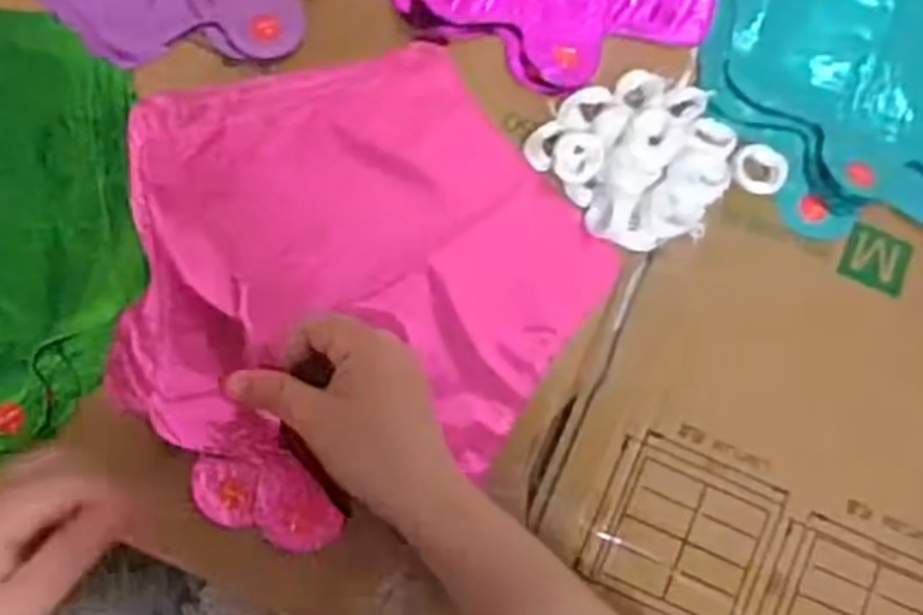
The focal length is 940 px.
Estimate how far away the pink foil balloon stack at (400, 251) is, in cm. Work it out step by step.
Edge pixels: (139, 299), (607, 296)
Real size ≈ 23.6 cm
Size in pixels = √((607 - 139)² + (299 - 296)²) = 468 px
Depth = focal length × real size / size in pixels = 940 × 23.6 / 468 = 47.4 cm
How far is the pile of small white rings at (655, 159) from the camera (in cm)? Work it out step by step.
Edge pixels: (563, 100), (700, 237)
Real size ≈ 10.0 cm
Size in pixels = √((700 - 563)² + (237 - 100)²) = 194 px
Depth = focal length × real size / size in pixels = 940 × 10.0 / 194 = 48.5 cm
